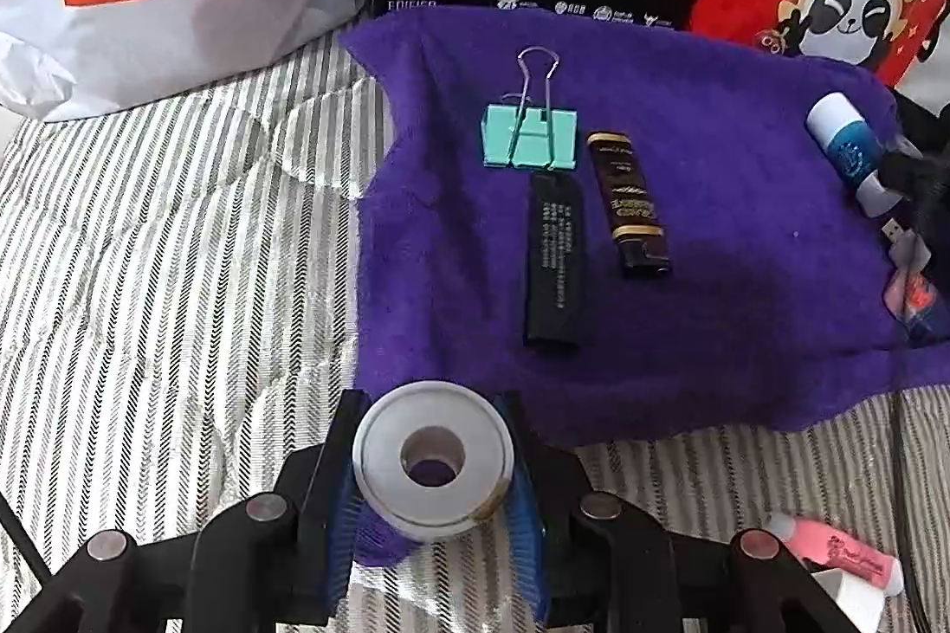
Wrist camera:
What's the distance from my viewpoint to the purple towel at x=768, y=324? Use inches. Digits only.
7.8
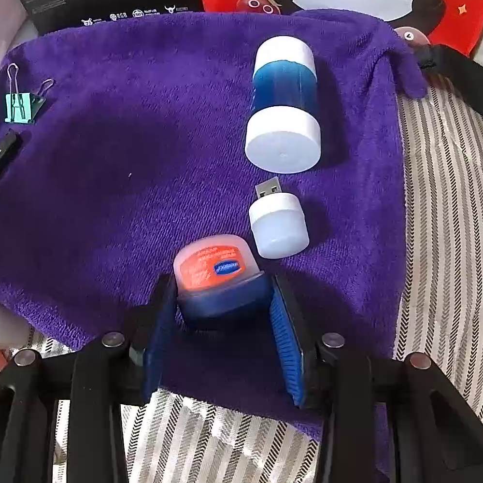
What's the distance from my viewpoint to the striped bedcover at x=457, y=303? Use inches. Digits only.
4.4
